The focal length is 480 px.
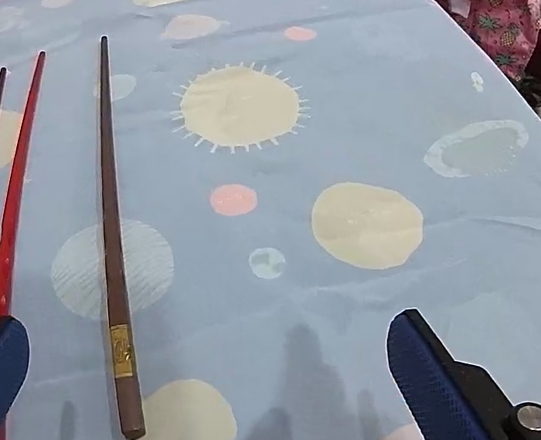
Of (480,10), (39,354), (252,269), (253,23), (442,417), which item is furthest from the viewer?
(480,10)

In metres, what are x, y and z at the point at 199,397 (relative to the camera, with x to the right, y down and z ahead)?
(-0.022, 0.059, 0.150)

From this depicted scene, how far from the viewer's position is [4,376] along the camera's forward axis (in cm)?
9.4

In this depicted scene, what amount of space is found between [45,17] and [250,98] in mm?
187

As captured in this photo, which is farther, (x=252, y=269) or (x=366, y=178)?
(x=366, y=178)

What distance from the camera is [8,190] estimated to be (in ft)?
0.65

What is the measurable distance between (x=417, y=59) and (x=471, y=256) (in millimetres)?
145

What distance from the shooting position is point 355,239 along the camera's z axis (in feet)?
0.63

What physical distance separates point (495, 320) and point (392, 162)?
0.291 ft

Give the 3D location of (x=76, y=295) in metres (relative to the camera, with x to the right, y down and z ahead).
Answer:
(-0.073, 0.030, 0.171)

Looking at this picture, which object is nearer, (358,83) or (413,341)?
(413,341)

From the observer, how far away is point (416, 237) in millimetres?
194

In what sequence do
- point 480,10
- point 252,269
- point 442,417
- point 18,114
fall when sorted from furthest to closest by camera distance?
point 480,10 > point 18,114 > point 252,269 > point 442,417

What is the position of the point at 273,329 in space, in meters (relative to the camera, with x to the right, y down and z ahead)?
(0.001, 0.039, 0.167)

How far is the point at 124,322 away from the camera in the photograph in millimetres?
163

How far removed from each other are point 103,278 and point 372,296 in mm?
103

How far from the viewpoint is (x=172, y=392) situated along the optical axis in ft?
0.49

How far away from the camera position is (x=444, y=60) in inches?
10.97

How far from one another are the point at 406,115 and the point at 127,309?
0.17 meters

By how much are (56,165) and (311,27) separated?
0.18 metres

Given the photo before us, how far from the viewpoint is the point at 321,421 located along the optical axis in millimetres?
147

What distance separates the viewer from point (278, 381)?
0.15m

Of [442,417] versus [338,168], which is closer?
[442,417]
